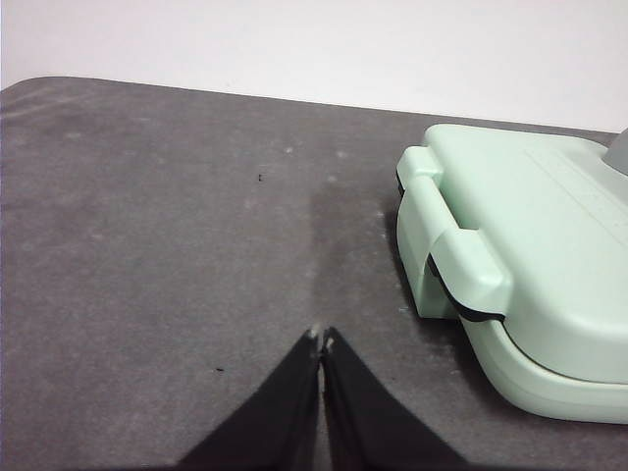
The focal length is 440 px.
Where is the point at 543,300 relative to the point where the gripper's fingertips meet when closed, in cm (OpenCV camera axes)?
(10.0, 0.0, 8.0)

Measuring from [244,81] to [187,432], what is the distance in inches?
22.15

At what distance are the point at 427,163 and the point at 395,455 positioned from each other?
29.2cm

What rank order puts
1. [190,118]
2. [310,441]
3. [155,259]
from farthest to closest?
[190,118] → [155,259] → [310,441]

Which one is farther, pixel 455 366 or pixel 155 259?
pixel 155 259

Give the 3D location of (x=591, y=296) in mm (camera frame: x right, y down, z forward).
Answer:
(123, 28, 204)

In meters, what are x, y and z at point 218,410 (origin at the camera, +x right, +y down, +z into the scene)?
(-0.053, 0.090, 0.231)

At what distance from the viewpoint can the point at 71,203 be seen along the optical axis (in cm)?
37.4

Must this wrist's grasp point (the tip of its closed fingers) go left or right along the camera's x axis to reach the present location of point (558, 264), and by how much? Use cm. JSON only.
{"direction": "right", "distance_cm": 11.7}

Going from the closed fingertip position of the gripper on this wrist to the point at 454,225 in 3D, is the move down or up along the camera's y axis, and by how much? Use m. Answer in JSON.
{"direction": "up", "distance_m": 0.036}

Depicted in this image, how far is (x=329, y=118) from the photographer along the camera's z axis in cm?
64.0

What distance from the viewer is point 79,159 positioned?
441 millimetres

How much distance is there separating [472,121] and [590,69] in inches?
7.57

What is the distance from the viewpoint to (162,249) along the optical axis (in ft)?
1.106

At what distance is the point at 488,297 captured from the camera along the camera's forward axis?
0.223 m

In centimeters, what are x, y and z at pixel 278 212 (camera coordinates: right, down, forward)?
(-3.9, -2.1, 40.3)

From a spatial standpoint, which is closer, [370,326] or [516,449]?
[516,449]

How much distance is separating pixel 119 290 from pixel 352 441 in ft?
0.857

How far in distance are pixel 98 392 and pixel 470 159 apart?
0.281 meters

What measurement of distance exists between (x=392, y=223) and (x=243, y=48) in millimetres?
394

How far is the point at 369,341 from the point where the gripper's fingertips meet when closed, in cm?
16.8

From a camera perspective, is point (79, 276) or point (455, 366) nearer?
point (455, 366)

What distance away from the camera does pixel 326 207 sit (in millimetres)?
422

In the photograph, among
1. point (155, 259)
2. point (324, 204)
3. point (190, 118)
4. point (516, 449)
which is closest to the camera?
point (516, 449)

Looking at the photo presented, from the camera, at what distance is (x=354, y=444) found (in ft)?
0.237

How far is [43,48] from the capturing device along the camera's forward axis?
629 mm

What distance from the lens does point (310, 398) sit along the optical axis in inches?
3.81
